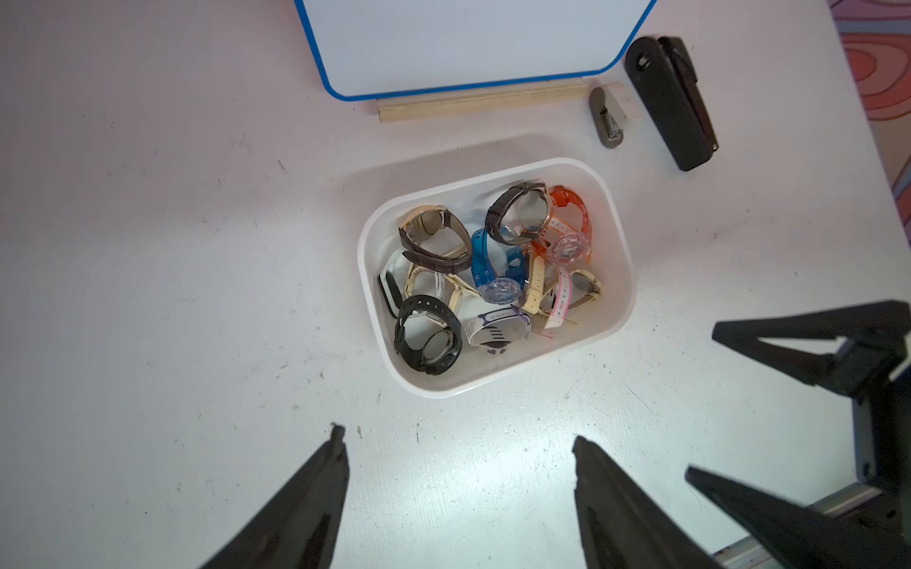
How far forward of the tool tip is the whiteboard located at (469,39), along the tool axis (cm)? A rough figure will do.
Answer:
Still 26 centimeters.
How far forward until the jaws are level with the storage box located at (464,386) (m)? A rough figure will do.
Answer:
Something like 0.14 meters.
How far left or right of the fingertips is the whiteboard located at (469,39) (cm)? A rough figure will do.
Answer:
1 centimeter to the right.
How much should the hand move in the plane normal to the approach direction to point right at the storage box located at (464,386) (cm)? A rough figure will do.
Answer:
The gripper should go 1 centimeter right and 11 centimeters down.
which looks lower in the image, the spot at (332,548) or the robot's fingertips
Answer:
The spot at (332,548) is lower in the image.
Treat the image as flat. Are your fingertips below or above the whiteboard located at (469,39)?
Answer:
The fingertips appear below the whiteboard located at (469,39) in the image.
